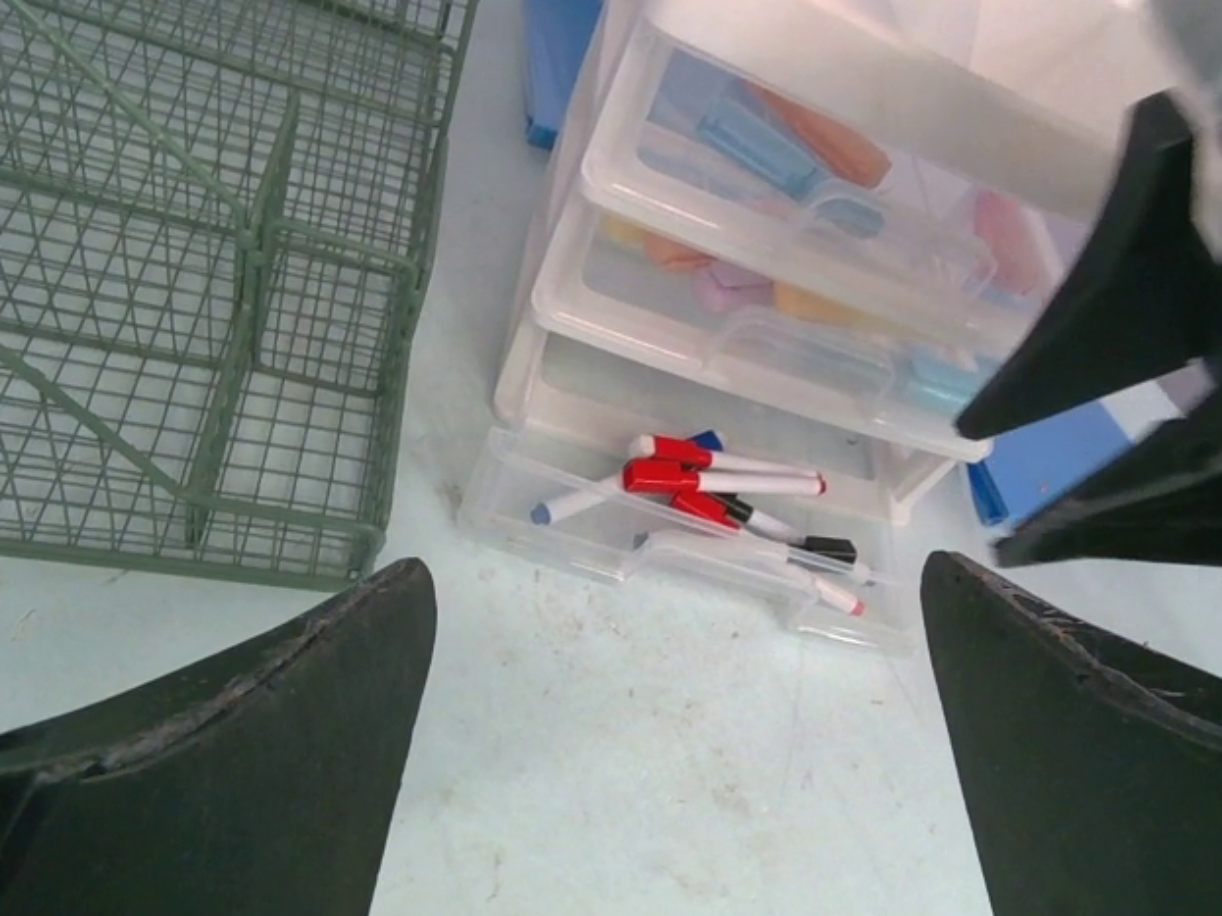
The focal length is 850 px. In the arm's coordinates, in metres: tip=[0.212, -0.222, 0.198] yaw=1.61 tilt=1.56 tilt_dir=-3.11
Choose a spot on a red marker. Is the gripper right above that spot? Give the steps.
Red marker: pixel (654, 475)
Going straight down, the gripper lands at: (452, 851)
Error right in the image: about 0.057 m
Error up in the image: about 0.157 m
Image right, in the arm's axes = (cos(yaw), sin(yaw)) = (cos(1.61), sin(1.61)) = (-0.039, 0.999)
Image up, in the arm's axes = (-sin(yaw), cos(yaw)) = (-0.999, -0.039)
Move = error right * image right + error up * image up = 0.057 * (-0.039, 0.999) + 0.157 * (-0.999, -0.039) = (-0.159, 0.051) m
Goal = tip + move = (0.212, -0.222) + (-0.159, 0.051) = (0.053, -0.171) m
Length of the move = sqrt((-0.159)^2 + 0.051^2) = 0.167 m
Lined up (within 0.02 m)? 0.167 >= 0.02, so no
